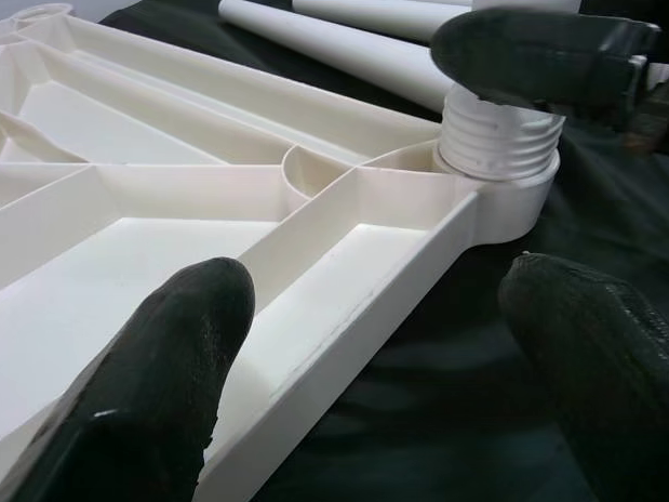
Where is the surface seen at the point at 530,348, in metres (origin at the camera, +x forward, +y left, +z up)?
(0.086, -0.039, -0.020)

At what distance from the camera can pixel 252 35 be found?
1.230 feet

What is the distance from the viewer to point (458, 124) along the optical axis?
0.553ft

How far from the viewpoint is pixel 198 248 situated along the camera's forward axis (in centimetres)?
19.1

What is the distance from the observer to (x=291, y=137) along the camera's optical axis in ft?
0.794

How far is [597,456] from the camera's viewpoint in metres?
0.066

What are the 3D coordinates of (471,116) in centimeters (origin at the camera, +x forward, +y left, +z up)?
(16.2, -5.2, 5.1)

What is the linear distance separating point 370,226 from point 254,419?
103 millimetres

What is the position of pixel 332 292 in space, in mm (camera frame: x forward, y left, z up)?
(164, 1, -16)

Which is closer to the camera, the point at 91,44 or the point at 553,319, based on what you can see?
the point at 553,319

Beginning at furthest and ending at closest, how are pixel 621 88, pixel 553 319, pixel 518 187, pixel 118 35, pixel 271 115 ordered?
pixel 118 35
pixel 271 115
pixel 518 187
pixel 621 88
pixel 553 319

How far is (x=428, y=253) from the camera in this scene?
0.497ft

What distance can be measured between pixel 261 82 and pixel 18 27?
0.257 m

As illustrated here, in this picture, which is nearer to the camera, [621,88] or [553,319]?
[553,319]

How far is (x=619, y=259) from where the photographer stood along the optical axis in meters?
0.168

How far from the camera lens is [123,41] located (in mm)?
330

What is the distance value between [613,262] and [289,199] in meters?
0.134

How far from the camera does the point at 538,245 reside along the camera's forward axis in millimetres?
176

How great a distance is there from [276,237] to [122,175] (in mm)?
100

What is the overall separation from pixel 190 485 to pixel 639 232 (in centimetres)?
19.0

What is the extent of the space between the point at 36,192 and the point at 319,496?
0.562 feet

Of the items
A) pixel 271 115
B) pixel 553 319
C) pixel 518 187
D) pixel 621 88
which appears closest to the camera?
pixel 553 319
